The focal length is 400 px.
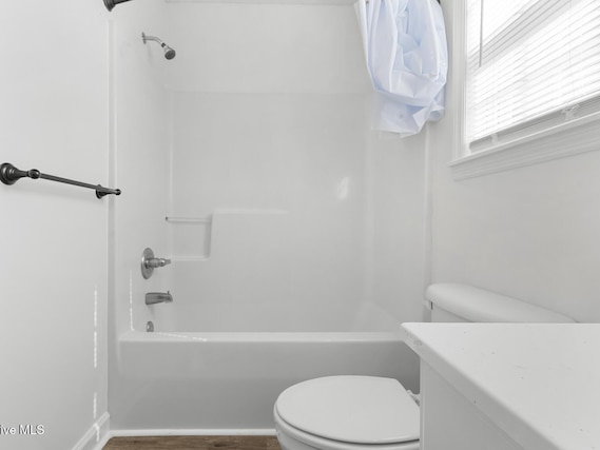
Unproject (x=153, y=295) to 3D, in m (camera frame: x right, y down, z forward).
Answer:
(-0.65, 0.31, 1.77)

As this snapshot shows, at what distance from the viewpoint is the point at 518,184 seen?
3.71ft

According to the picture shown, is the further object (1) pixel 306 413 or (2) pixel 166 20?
(2) pixel 166 20

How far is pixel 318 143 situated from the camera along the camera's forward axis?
224cm

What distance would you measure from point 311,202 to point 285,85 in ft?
2.17

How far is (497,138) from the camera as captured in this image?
4.11 ft

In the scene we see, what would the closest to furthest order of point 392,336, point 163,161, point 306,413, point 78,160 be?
1. point 306,413
2. point 78,160
3. point 392,336
4. point 163,161

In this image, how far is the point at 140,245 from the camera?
5.66ft

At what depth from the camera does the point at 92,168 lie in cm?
131

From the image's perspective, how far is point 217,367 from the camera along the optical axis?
139 cm

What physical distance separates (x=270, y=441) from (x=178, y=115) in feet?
5.46

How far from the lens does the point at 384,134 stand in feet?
6.95

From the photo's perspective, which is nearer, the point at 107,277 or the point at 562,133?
the point at 562,133

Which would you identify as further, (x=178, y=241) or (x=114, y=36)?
(x=178, y=241)

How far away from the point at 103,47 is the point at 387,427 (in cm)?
147

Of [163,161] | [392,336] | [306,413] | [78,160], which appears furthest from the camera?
[163,161]

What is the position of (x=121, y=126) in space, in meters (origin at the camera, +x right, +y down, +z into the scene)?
(-0.67, -0.37, 1.50)

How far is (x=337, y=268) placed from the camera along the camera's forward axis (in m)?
2.22

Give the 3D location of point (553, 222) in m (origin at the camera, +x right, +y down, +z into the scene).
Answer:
(0.61, -0.01, 1.00)

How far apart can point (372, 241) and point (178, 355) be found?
123cm

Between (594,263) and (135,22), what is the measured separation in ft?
5.93

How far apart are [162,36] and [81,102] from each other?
3.46 feet

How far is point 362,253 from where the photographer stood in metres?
2.24
